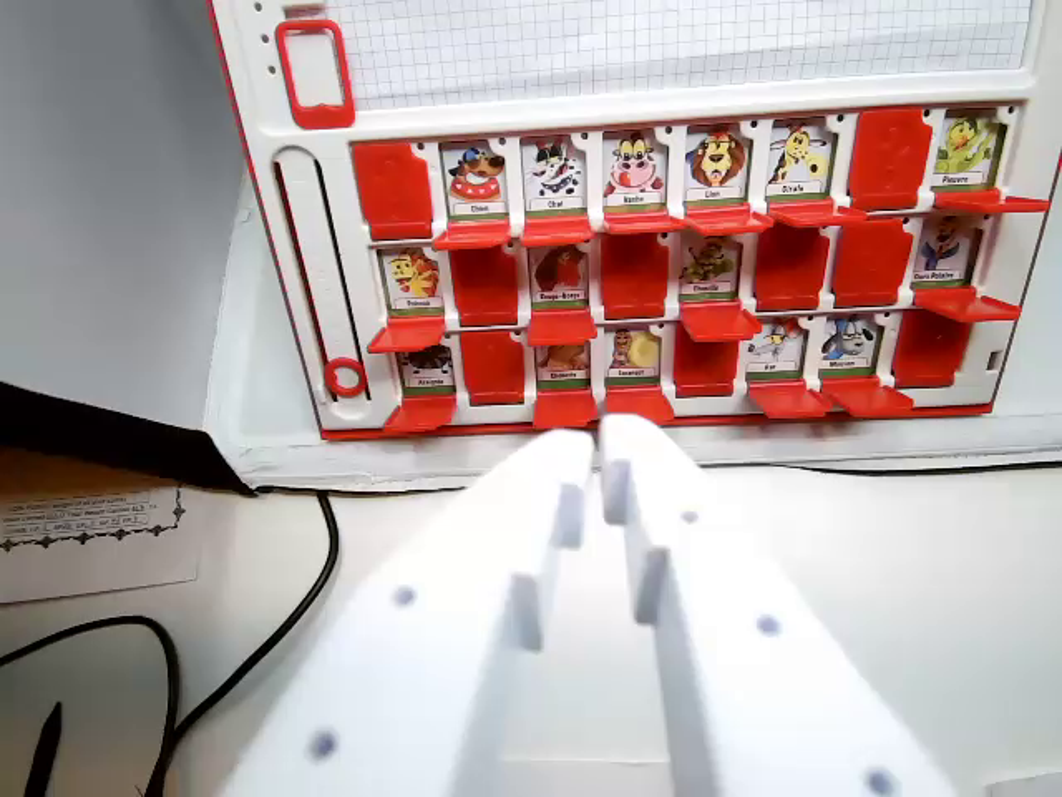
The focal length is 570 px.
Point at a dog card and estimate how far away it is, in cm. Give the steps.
Position in the image: (473, 170)
Edges: (446, 183), (505, 178)
Span in the image = sqrt((505 - 446)^2 + (183 - 178)^2) = 59 px
True span: about 2.4 cm
Distance = focal length * true span / span in the image = 570 * 2.4 / 59 = 23.2 cm
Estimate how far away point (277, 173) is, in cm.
22.9
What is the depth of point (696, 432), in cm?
27.6
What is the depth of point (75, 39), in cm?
21.3
